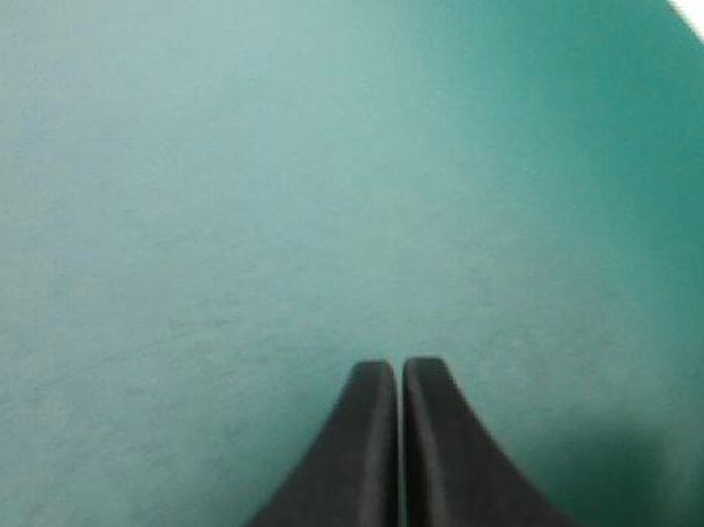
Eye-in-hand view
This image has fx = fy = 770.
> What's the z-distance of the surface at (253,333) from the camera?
Estimated at 41.9 cm.
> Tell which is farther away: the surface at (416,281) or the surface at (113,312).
My answer is the surface at (416,281).
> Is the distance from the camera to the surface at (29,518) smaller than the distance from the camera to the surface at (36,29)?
Yep.
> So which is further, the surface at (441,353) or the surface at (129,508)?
The surface at (441,353) is more distant.
